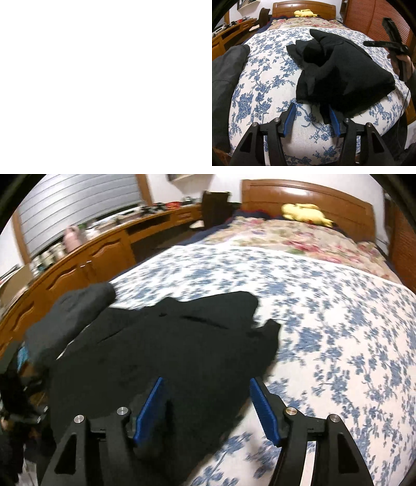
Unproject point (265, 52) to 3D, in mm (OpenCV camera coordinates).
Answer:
(-192, -125, 261)

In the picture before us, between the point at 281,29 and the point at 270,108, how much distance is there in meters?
0.728

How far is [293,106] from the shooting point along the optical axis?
10.7 centimetres

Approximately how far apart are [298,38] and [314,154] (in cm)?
46.0

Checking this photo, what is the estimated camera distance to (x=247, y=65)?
20.1cm

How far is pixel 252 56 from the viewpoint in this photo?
0.240m

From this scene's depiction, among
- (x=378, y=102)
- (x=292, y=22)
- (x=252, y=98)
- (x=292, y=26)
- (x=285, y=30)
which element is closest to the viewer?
(x=252, y=98)

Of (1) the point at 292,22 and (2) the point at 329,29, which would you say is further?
(1) the point at 292,22

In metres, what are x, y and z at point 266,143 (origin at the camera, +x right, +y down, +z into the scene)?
(-0.068, 0.085, 0.073)

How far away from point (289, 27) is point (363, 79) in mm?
803

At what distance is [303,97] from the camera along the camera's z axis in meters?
0.127

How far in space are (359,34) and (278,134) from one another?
102.6 centimetres

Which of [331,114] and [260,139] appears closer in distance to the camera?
[260,139]

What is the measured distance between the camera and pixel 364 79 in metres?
0.095

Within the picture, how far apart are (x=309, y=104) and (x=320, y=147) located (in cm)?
7.2

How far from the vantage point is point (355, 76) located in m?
0.094

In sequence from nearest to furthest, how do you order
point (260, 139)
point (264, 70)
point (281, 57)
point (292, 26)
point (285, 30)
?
point (260, 139) → point (264, 70) → point (281, 57) → point (285, 30) → point (292, 26)

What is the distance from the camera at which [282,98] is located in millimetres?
131

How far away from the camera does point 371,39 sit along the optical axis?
24.43 inches

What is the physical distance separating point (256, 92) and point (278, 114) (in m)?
0.073

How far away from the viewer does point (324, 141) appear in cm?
8.8

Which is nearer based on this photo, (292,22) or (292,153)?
(292,153)

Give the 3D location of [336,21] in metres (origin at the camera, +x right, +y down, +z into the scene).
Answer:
(0.490, -1.327, 1.261)
